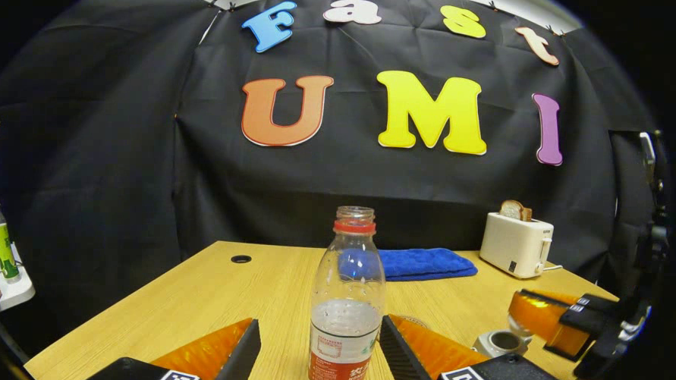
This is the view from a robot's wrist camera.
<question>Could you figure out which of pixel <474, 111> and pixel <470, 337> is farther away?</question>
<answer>pixel <474, 111></answer>
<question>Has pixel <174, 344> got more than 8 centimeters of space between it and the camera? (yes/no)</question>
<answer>yes</answer>
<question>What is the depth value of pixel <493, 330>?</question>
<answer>25.0 centimeters</answer>
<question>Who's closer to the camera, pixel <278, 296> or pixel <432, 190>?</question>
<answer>pixel <278, 296></answer>
